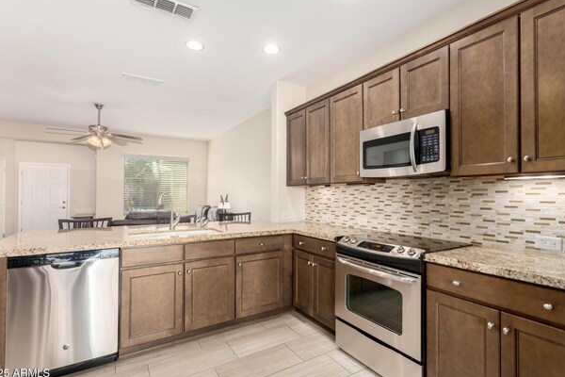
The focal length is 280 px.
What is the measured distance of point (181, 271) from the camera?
2344 mm

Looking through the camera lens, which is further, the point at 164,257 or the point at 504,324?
the point at 164,257

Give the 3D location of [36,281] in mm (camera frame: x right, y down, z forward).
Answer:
(-1622, 611, 1865)

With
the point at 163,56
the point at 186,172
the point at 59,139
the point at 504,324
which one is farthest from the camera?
the point at 186,172

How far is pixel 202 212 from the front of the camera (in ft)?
20.5

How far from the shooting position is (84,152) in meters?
7.06

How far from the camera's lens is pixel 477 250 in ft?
5.96

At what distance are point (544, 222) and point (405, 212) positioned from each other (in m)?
0.95

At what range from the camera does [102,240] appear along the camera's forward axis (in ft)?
6.98

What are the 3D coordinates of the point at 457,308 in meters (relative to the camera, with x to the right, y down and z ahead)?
(0.96, 0.66, 1.54)

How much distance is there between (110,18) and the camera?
2321 millimetres

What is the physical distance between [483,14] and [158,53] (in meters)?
2.86

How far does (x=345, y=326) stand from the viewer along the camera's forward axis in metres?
2.23

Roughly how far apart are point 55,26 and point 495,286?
3704mm

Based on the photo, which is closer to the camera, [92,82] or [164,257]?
[164,257]

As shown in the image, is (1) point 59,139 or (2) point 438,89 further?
(1) point 59,139

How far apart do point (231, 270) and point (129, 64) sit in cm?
256

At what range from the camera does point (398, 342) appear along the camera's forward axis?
1.79 m

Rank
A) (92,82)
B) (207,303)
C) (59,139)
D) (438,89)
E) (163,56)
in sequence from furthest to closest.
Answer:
(59,139) → (92,82) → (163,56) → (207,303) → (438,89)

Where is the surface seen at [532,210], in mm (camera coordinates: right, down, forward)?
(1560, 138, 1749)

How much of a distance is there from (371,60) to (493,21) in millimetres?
1271

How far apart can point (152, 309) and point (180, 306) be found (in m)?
0.22

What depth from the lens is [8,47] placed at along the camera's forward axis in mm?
2799
